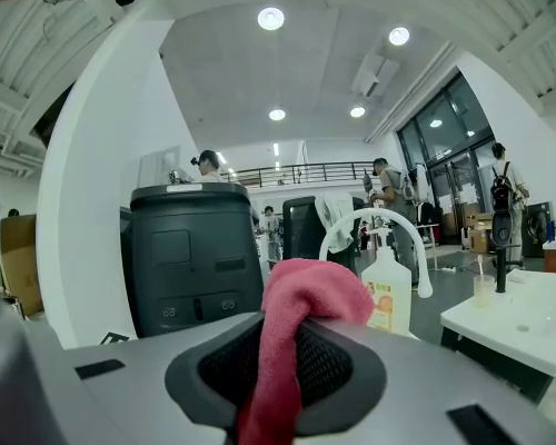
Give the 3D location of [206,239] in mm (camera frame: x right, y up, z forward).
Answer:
(-277, -66, 615)

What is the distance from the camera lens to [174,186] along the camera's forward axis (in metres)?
0.543

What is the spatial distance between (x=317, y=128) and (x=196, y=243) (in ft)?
21.252

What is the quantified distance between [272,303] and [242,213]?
640 mm

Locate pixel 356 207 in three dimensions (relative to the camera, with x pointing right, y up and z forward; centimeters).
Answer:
(43.5, 8.5, 87.7)

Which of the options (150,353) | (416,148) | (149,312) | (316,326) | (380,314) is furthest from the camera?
(416,148)

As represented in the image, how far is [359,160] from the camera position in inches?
231.90

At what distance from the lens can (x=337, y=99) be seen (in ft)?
15.331

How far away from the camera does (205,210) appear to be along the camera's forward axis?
629 millimetres

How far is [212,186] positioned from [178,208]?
162mm

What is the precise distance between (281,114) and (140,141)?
15.208ft

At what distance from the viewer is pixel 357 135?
5980mm

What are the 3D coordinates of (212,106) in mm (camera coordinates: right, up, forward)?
(-2020, 3631, 4464)

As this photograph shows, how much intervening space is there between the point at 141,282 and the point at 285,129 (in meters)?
6.265

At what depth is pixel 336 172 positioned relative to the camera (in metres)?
5.799

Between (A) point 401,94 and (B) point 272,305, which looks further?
(A) point 401,94

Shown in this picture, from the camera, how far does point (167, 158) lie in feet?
5.347

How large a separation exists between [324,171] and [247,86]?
3.699 m

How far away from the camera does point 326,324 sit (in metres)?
0.079

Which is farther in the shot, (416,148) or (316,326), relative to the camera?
(416,148)

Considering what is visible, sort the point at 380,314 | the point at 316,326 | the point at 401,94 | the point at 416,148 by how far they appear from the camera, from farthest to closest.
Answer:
the point at 416,148
the point at 401,94
the point at 380,314
the point at 316,326

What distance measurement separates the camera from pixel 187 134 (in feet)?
9.217
